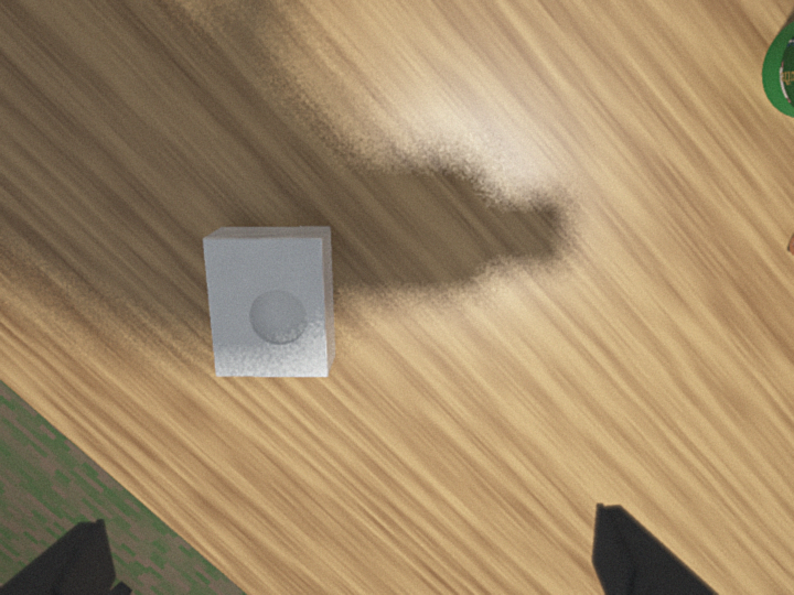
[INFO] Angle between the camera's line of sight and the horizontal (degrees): 73 degrees
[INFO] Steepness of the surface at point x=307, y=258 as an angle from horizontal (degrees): 0 degrees
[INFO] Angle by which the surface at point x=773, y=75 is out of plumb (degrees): 0 degrees
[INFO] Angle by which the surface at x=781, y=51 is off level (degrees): 89 degrees
